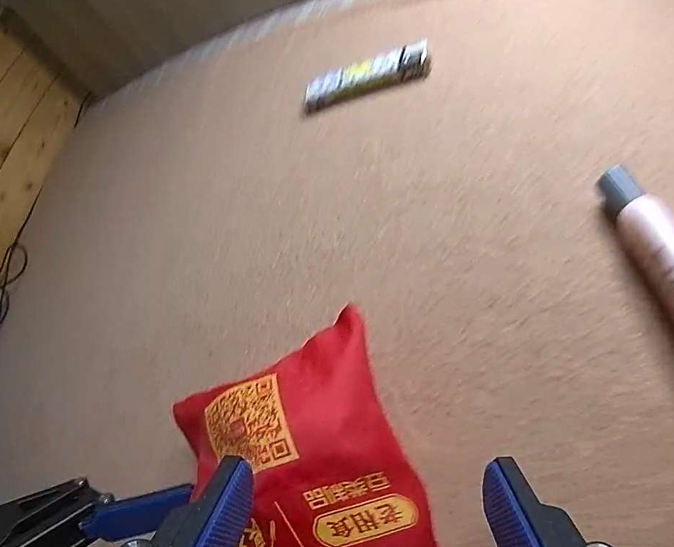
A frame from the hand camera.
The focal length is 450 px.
**Question:** Which object, the printed tube @ [368, 74] or the spot at [211, 530], has more distance to the camera?
1: the printed tube @ [368, 74] 2: the spot at [211, 530]
**Answer:** 1

**Question:** What's the camera depth reading for the pink bottle @ [665, 259]?
1: 11.0cm 2: 7.6cm
**Answer:** 1

**Question:** What distance separates the spot at [263, 487] from the camera?
1: 20.1cm 2: 12.1cm
**Answer:** 2

**Question:** depth from camera for the spot at [297, 148]
1: 25.2cm 2: 90.0cm 3: 170.2cm 4: 47.6cm
**Answer:** 1

**Question:** Estimate how far from the lens the spot at [242, 358] is.
1: 42.0cm 2: 85.2cm 3: 20.7cm
**Answer:** 3

**Question:** Work out how far the spot at [273, 424] is from the camera's viewpoint.
1: 7.7cm 2: 13.0cm 3: 2.7cm 4: 4.6cm
**Answer:** 2

**Question:** Is the spot at [460, 452] located more distant from the camera compared to the spot at [477, 3]?
1: No 2: Yes
**Answer:** 1

